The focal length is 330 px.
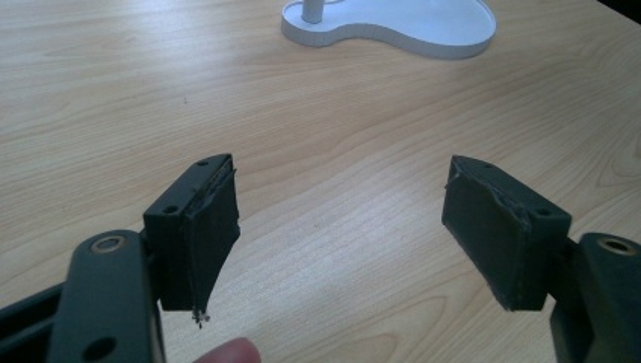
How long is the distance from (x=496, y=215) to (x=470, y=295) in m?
0.132

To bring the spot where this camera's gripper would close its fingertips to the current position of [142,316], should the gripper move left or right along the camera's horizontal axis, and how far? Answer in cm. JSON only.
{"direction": "left", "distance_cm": 3.4}

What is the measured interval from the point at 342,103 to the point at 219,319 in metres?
0.184

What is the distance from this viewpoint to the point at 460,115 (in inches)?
11.22

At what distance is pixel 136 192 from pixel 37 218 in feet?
0.165

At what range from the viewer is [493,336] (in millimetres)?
180

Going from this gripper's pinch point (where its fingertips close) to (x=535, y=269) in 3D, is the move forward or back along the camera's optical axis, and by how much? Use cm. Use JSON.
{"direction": "back", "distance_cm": 3.3}

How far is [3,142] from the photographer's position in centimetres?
20.2

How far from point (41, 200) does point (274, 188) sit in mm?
132

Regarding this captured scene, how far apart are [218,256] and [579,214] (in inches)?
10.47

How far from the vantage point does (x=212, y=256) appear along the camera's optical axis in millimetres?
87

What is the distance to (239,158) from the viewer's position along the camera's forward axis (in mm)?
223

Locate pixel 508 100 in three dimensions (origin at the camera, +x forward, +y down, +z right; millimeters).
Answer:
(310, -77, 179)

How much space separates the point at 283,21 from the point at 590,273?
31.3 centimetres

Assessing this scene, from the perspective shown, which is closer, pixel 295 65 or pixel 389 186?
pixel 389 186

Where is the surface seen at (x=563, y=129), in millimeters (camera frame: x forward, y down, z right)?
(297, -48, 221)

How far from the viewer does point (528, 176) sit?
25.5 centimetres

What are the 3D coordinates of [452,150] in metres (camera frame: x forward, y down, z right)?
(0.259, -0.025, 0.104)

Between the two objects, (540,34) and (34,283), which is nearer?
(34,283)

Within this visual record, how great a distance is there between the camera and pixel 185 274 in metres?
0.076

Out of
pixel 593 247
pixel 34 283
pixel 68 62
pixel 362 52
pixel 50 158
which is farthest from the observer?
pixel 362 52

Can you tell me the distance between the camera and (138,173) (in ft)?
0.670

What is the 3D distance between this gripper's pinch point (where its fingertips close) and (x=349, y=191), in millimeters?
115

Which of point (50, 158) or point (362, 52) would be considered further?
point (362, 52)

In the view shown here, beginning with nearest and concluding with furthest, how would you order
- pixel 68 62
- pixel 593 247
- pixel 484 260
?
pixel 593 247
pixel 484 260
pixel 68 62

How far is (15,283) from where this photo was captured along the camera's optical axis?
0.522ft

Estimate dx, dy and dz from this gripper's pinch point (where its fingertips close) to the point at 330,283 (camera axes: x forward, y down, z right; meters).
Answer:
(0.075, 0.061, 0.001)
